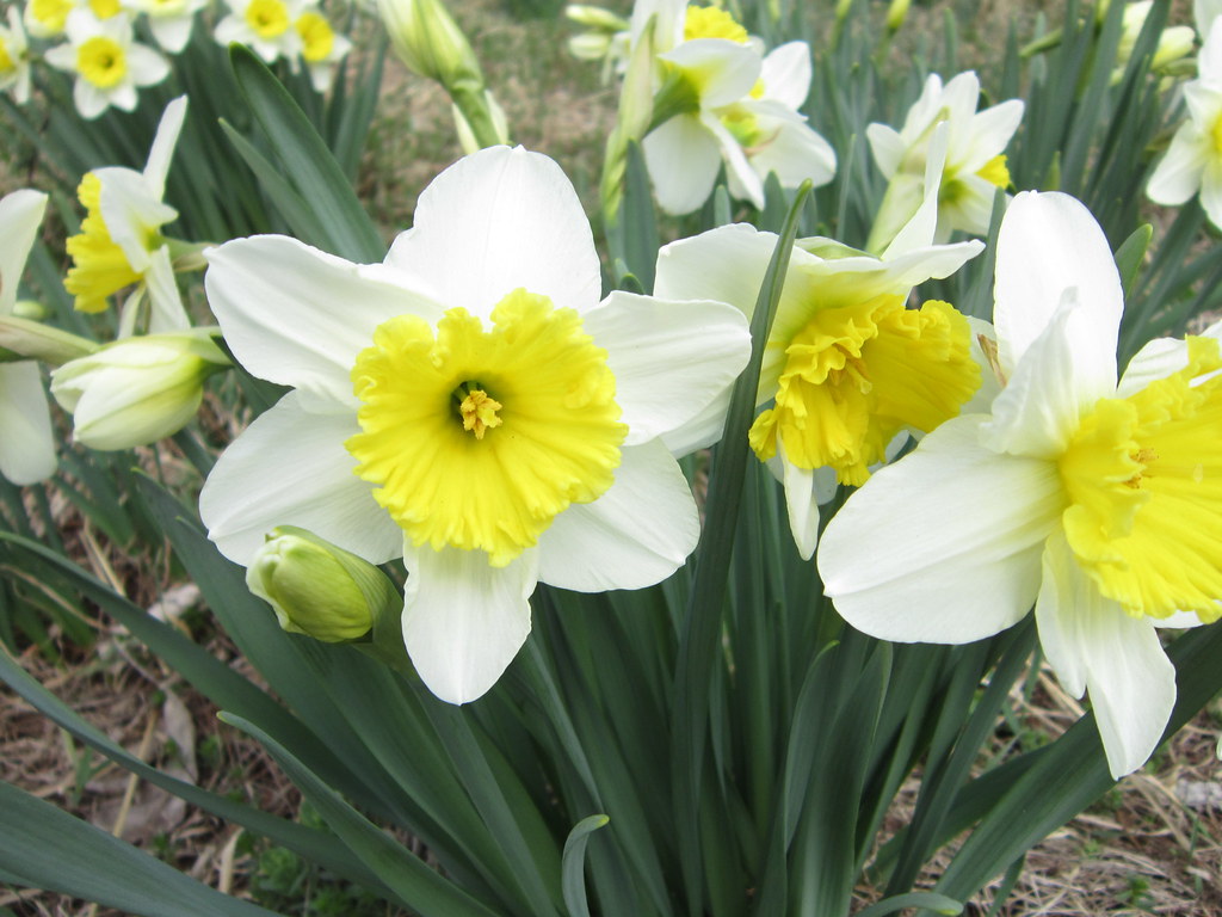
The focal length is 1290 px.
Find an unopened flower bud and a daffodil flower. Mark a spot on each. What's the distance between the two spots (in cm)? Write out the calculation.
Unopened flower bud: pixel (137, 388), depth: about 24.9 cm
Daffodil flower: pixel (469, 411), depth: about 23.4 cm
Difference in the image plane: about 6.6 cm
Depth difference = 24.9 - 23.4 = 1.5 cm
Straight-line distance = sqrt(difference in the image plane^2 + depth difference^2) = sqrt(6.6^2 + 1.5^2) = 6.8 cm
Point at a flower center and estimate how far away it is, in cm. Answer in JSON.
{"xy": [487, 424], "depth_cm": 23.3}
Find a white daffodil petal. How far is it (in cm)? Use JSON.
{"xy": [1106, 659], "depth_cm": 21.4}
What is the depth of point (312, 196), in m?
0.274
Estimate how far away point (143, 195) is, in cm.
30.5
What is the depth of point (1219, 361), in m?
0.213
